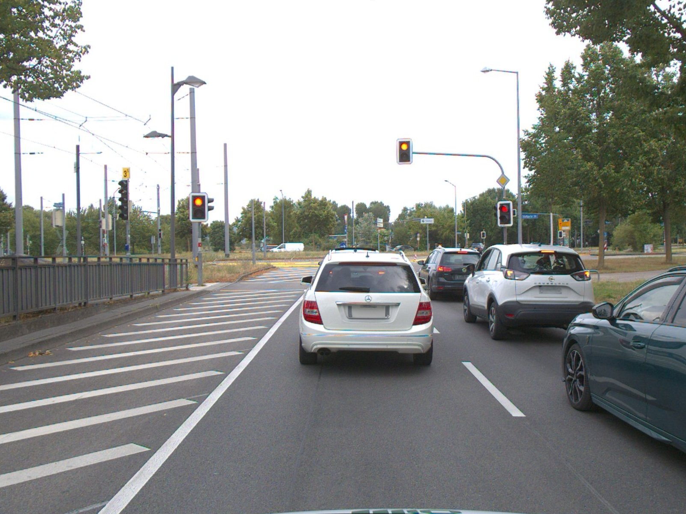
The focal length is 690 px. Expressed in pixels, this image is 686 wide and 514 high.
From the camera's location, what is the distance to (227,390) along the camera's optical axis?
7.49 metres

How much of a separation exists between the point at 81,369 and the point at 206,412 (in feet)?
9.83

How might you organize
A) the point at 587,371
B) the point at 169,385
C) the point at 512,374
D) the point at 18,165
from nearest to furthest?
the point at 587,371
the point at 169,385
the point at 512,374
the point at 18,165

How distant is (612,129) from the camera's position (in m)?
34.1

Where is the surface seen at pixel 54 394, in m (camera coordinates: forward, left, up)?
(7.32, 2.99, -1.36)

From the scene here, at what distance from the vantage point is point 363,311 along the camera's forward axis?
27.2 ft

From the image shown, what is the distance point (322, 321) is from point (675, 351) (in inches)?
171

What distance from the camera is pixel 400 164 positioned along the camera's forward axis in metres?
28.1

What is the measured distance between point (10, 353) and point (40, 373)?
0.95 meters

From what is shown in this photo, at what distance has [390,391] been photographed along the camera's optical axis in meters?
7.54

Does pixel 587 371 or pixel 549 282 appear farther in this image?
pixel 549 282

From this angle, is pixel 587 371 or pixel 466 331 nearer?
pixel 587 371

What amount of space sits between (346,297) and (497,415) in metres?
2.54

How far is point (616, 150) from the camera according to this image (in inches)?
1376

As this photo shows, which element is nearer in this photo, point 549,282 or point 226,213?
point 549,282

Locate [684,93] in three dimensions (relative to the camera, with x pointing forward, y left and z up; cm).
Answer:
(1131, -569, 261)

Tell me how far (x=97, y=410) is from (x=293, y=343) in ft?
15.6

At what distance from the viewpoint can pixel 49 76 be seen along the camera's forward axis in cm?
1127

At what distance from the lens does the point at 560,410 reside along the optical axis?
6.58m

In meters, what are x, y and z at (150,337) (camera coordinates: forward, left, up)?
(11.77, 3.23, -1.29)

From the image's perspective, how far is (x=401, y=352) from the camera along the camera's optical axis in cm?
825

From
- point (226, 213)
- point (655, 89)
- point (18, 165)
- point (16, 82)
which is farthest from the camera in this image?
point (226, 213)

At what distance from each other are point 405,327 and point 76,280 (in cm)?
752
